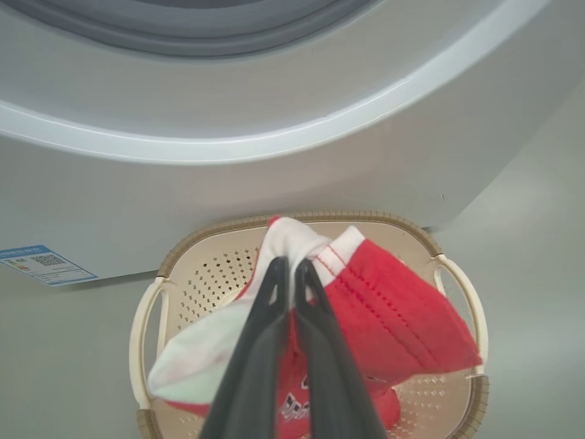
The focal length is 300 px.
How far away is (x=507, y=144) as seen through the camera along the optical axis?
11.50 inches

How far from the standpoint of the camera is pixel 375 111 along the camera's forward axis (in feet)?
0.76

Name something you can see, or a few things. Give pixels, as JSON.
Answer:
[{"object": "basket", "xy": [464, 293]}]

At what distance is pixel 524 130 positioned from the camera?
10.75 inches

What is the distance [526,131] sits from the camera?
0.902 ft
